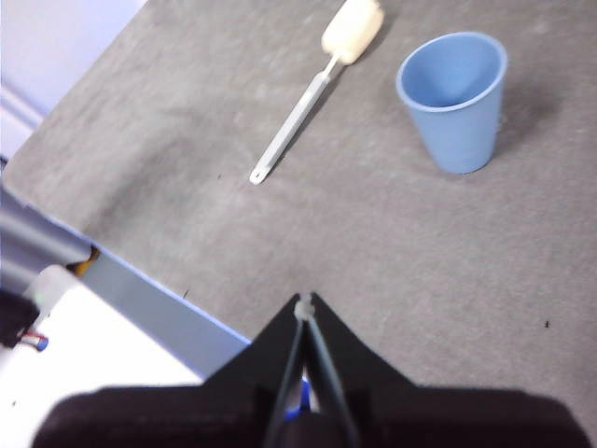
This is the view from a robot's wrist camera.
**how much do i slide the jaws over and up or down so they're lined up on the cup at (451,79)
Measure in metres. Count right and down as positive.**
(0.124, -0.056)

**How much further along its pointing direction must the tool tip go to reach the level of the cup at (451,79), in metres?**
0.265

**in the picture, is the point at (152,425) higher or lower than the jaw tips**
lower

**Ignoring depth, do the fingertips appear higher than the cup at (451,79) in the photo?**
no

